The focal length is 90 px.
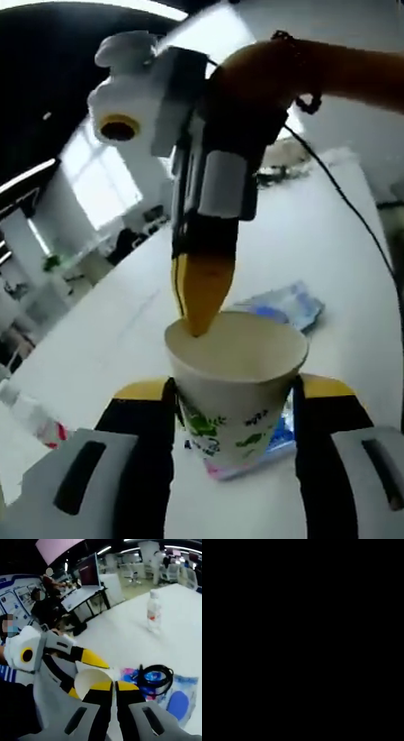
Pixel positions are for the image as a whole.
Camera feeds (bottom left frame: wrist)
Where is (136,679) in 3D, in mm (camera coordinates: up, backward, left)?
(-117, -231, -102)

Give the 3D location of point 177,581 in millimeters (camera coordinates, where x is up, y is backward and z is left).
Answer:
(1850, -1492, -2228)

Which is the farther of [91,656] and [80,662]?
[80,662]

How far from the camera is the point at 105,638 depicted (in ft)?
1.345

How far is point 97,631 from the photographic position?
18.25 inches

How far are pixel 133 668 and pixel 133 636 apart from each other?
0.140m

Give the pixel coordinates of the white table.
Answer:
[201,636]

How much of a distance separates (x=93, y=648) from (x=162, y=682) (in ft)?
1.001

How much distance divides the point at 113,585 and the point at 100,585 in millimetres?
1456

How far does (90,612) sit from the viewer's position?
68.93 inches

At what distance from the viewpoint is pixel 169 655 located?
0.244m

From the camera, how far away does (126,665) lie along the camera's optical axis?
292 millimetres

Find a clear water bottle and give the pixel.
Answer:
(154, 615)

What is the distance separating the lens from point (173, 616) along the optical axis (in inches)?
13.32

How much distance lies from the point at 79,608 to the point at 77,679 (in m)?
1.675

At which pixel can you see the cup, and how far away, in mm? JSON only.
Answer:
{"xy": [89, 681], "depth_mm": 127}

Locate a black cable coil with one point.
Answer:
(155, 678)

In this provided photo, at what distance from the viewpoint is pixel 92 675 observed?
0.125m

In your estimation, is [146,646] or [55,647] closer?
[55,647]

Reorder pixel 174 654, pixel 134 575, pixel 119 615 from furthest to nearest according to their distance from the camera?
pixel 134 575 → pixel 119 615 → pixel 174 654

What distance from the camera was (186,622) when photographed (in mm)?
282
